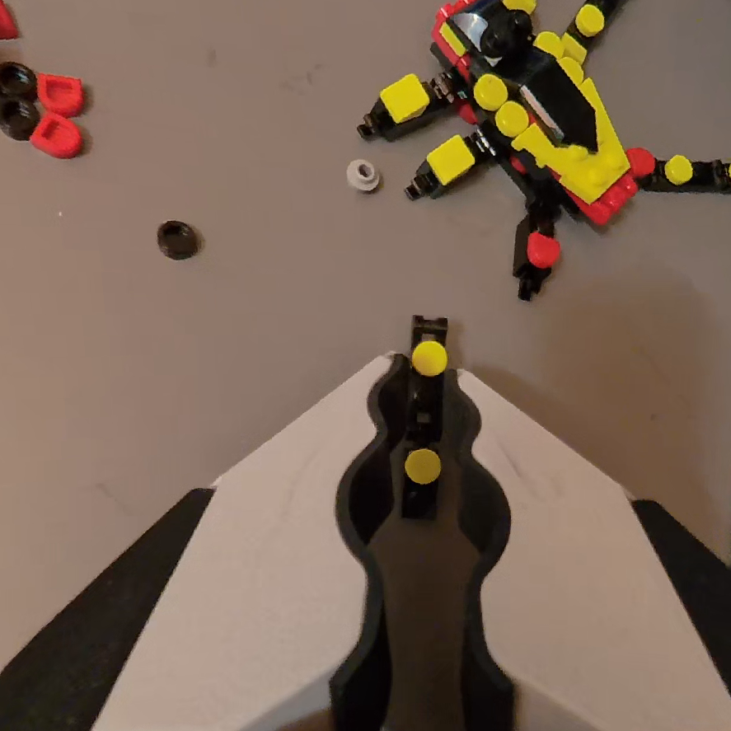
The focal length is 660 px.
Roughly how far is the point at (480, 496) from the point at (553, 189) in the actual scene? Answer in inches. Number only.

4.2

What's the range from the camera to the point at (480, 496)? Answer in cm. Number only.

10.1

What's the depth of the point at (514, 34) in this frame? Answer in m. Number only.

0.167

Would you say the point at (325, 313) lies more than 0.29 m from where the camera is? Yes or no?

No

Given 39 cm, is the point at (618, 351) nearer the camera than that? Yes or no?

Yes

